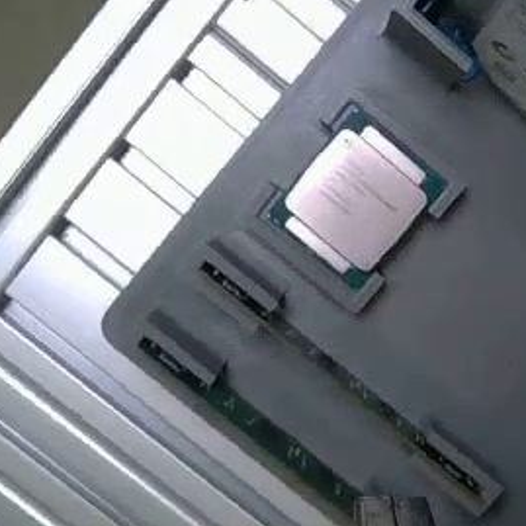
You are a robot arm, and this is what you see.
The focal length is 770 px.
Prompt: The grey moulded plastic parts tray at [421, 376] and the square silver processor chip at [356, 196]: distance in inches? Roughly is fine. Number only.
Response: 3

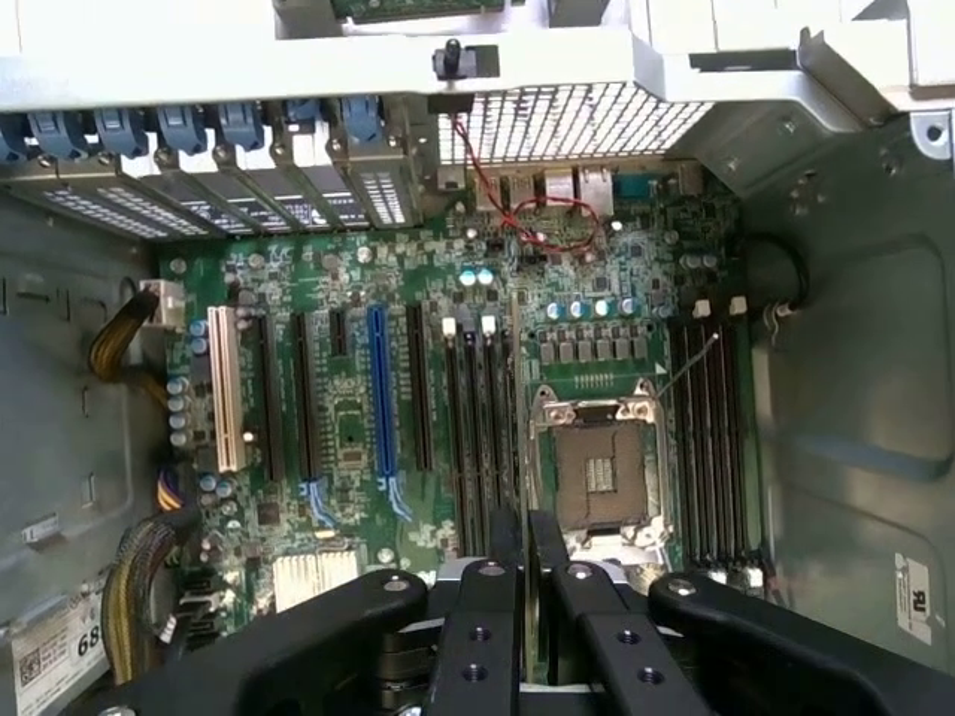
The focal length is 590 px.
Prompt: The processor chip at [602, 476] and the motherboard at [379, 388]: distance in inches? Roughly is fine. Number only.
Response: 5

